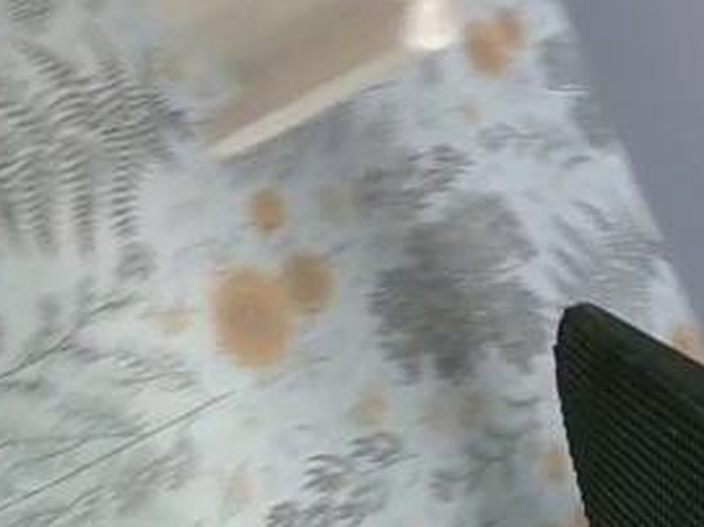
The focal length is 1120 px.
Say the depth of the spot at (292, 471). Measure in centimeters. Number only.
49.3

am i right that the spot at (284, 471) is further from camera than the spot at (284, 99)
yep

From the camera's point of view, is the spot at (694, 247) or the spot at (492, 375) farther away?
spot at (694, 247)

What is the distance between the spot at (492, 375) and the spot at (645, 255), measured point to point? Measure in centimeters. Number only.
20.1

